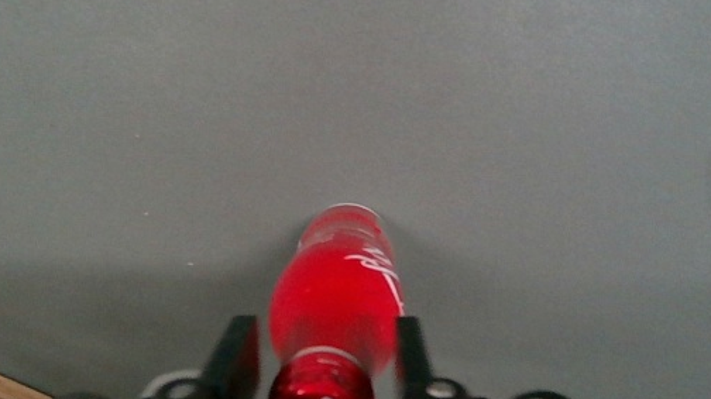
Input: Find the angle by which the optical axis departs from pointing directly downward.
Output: Around 9 deg
